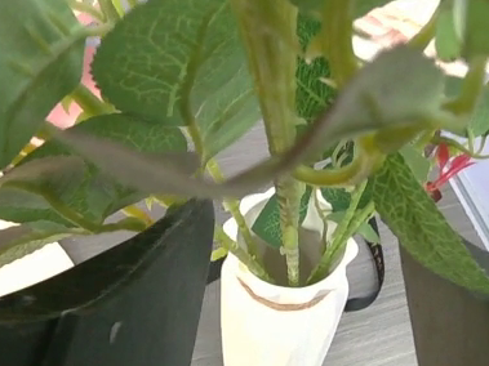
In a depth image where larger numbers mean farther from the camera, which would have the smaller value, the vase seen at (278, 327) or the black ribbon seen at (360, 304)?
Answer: The vase.
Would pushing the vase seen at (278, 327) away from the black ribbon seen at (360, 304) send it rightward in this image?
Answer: No.
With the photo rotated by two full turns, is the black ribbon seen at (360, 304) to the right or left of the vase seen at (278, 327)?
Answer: Right.
